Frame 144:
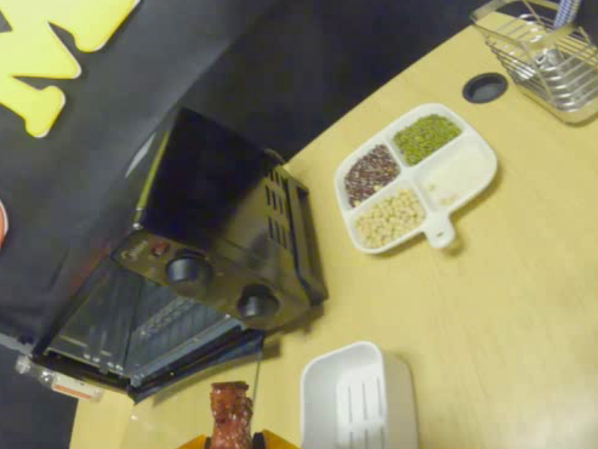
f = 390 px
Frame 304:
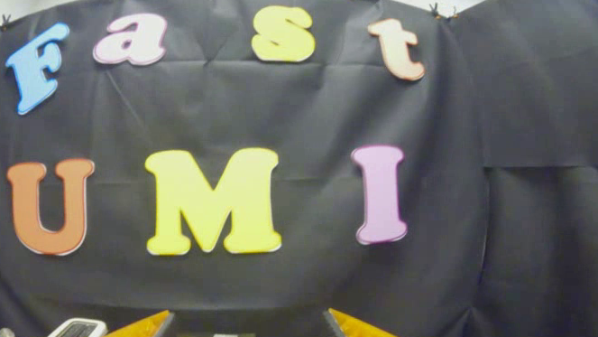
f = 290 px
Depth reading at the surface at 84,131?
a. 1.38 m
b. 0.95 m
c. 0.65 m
c
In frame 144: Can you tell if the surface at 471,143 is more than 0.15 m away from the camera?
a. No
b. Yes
b
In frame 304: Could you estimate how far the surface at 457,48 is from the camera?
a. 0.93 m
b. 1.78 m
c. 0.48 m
a
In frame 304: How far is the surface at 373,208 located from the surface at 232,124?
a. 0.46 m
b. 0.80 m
a
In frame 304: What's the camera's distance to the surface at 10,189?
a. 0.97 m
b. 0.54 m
b
